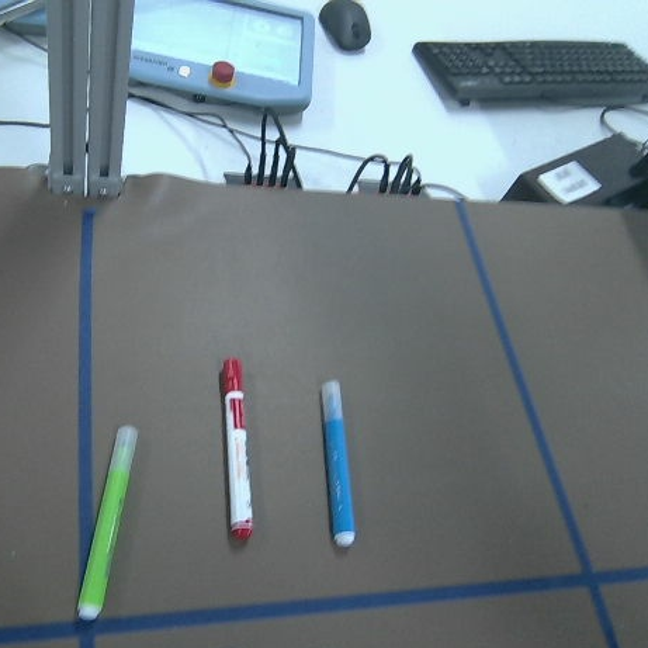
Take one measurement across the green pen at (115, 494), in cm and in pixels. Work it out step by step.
True size ≈ 14.4 cm
Edges: (87, 618), (131, 427)
Apparent size = √((131 - 87)² + (618 - 427)²) = 196 px
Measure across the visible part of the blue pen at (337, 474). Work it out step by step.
True size ≈ 14.5 cm
Edges: (328, 381), (345, 546)
Apparent size = √((345 - 328)² + (546 - 381)²) = 166 px
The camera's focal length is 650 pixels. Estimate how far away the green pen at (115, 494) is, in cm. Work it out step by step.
Distance = focal length × true size / apparent size = 650 × 14.4 / 196 = 47.8 cm
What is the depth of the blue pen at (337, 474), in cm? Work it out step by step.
Distance = focal length × true size / apparent size = 650 × 14.5 / 166 = 56.8 cm
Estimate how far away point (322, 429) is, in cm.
56.4
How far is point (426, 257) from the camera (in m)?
0.72
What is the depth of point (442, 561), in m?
0.52
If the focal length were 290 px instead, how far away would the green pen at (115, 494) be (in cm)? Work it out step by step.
Distance = focal length × true size / apparent size = 290 × 14.4 / 196 = 21.3 cm
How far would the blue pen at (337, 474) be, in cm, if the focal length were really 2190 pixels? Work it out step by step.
Distance = focal length × true size / apparent size = 2190 × 14.5 / 166 = 191.3 cm
